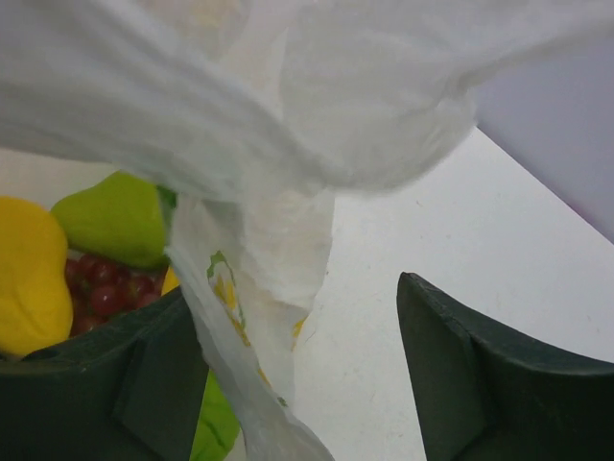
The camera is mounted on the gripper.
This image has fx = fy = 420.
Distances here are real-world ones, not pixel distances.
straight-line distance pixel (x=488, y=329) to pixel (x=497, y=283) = 389 mm
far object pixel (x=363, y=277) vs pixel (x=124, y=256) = pixel (x=363, y=277)
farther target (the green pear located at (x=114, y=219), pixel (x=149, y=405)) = the green pear located at (x=114, y=219)
